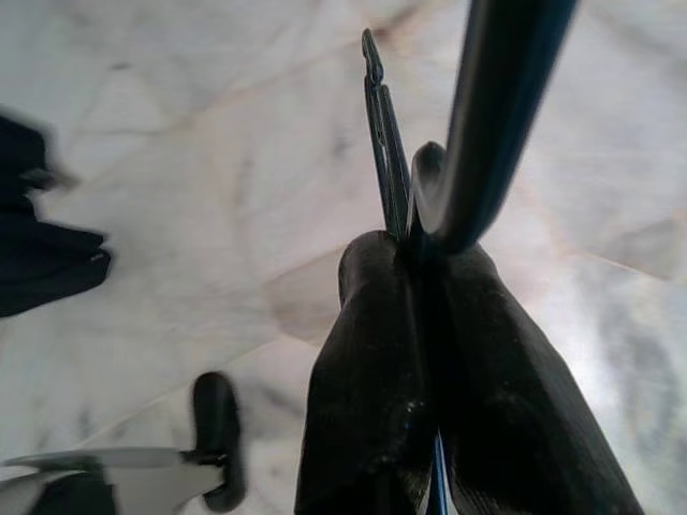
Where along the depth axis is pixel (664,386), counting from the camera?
I'd estimate 60.8 cm.
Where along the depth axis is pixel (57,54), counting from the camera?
I'd estimate 82.4 cm.
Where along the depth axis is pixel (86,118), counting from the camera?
I'd estimate 81.0 cm.
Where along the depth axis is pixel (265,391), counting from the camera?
I'd estimate 64.2 cm.
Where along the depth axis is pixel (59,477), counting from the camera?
I'd estimate 34.6 cm.
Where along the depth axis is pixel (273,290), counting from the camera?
I'd estimate 66.9 cm.
